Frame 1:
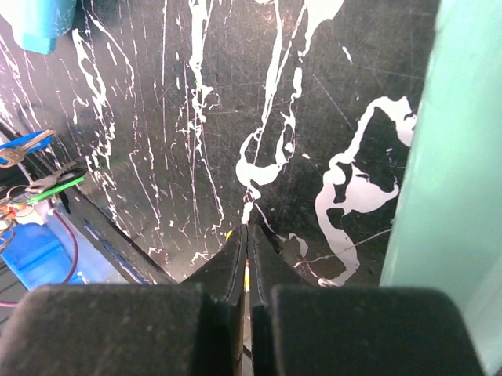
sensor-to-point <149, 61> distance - 14 centimeters
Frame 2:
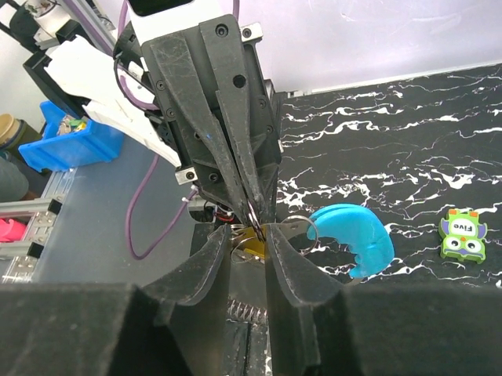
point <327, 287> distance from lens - 7 centimeters
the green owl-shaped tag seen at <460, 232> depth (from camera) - 42 centimeters
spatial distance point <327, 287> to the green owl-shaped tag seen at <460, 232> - 44 centimeters
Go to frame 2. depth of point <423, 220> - 46 centimeters
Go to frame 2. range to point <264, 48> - 63 centimeters
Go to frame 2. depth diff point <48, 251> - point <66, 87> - 27 centimeters
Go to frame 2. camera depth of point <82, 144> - 70 centimeters
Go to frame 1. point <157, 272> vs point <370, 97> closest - point <370, 97>
